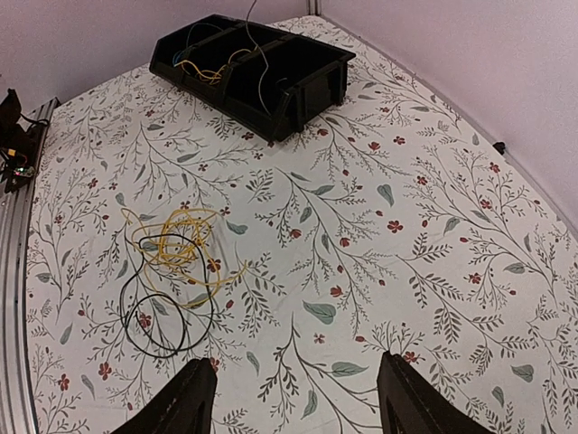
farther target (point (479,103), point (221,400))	Point (479,103).
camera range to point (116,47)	59.3 centimeters.
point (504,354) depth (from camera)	23.4 centimeters.
